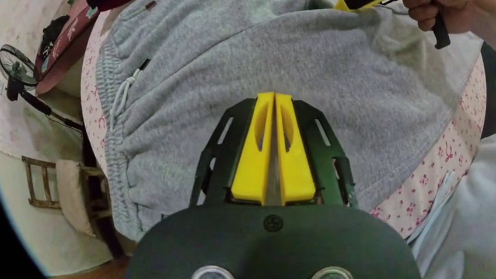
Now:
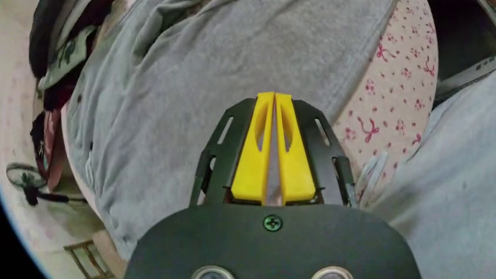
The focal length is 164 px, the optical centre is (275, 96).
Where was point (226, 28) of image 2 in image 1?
[378, 29]
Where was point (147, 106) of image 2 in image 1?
[288, 53]
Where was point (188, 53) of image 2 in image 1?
[343, 29]
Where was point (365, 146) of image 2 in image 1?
[445, 163]
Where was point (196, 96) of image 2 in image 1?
[353, 72]
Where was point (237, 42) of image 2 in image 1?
[387, 46]
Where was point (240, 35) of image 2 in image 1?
[390, 42]
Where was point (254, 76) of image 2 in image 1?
[400, 80]
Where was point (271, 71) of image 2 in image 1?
[410, 82]
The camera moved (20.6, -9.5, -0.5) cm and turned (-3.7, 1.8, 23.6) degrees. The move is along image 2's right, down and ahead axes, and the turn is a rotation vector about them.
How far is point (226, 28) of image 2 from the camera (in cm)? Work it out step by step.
In image 1: (378, 29)
Lens distortion: too large to triangulate
Depth by eye: about 26.6 cm
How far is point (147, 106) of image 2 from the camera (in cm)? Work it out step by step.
In image 1: (288, 53)
Lens distortion: too large to triangulate
Depth by eye: about 23.4 cm
